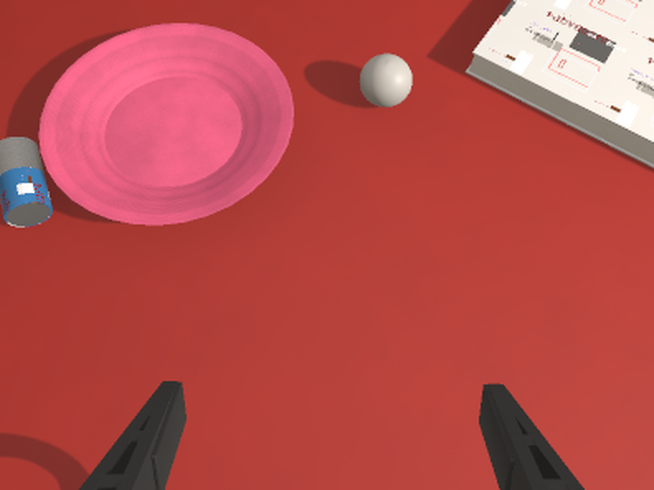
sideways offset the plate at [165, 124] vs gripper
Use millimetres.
left 112 millimetres
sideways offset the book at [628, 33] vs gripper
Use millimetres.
right 214 millimetres
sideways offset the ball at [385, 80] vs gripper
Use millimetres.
right 34 millimetres
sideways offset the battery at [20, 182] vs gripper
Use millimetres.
left 182 millimetres
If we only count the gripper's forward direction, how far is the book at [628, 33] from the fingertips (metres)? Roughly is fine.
approx. 0.31 metres
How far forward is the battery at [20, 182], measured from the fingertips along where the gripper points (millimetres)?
approx. 189 millimetres
